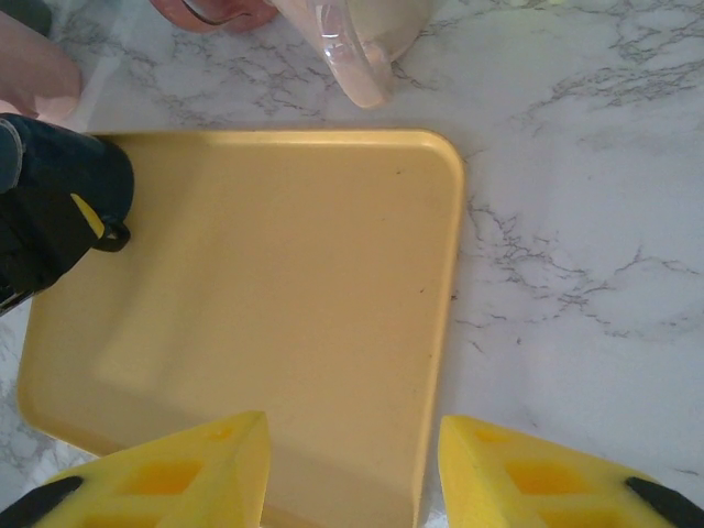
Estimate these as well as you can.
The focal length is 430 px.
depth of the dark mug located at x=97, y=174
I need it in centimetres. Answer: Approx. 34.2 centimetres
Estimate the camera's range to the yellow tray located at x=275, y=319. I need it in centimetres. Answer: Approx. 30.7 centimetres
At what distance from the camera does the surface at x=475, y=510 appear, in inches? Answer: Approx. 2.7 inches
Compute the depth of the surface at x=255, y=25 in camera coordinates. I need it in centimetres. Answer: Approx. 32.9 centimetres
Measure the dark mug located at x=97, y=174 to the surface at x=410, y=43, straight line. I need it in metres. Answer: Approx. 0.259 metres
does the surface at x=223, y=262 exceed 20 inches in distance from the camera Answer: No
